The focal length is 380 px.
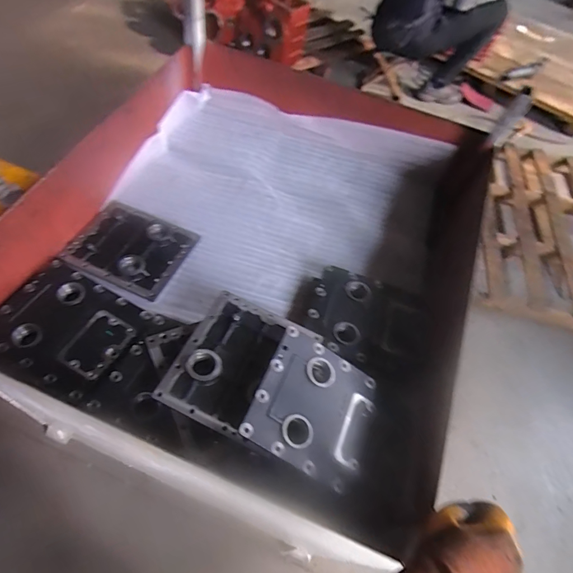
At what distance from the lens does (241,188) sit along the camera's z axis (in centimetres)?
104.1

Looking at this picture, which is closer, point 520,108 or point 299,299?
point 299,299

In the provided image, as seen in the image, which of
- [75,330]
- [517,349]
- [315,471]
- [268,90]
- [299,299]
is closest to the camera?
[315,471]

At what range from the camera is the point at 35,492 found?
977 millimetres

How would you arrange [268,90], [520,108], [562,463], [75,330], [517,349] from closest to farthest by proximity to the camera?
[75,330]
[520,108]
[268,90]
[562,463]
[517,349]

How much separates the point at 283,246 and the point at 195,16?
0.646 metres

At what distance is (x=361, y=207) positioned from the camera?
1.079 m

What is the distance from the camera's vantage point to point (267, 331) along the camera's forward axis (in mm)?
699

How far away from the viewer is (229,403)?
0.594 m

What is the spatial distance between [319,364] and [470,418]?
40.59 inches

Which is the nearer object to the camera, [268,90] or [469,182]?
[469,182]

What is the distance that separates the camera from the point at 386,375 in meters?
0.770

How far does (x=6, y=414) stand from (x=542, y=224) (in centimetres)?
240.0

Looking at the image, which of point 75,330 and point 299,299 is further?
point 299,299

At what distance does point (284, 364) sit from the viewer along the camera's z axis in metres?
0.628

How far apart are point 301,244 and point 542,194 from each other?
176.6 cm

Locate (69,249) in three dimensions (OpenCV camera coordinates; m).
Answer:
(-0.491, -0.079, 0.827)

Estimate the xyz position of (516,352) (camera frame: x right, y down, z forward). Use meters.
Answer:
(0.961, 0.295, 1.690)

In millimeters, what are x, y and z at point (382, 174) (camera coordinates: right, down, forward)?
(259, -303, 1152)

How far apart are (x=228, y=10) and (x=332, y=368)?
2564mm

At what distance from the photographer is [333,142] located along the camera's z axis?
118.4cm

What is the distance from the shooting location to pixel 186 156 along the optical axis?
3.491ft

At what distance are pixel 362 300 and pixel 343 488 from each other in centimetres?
40.4
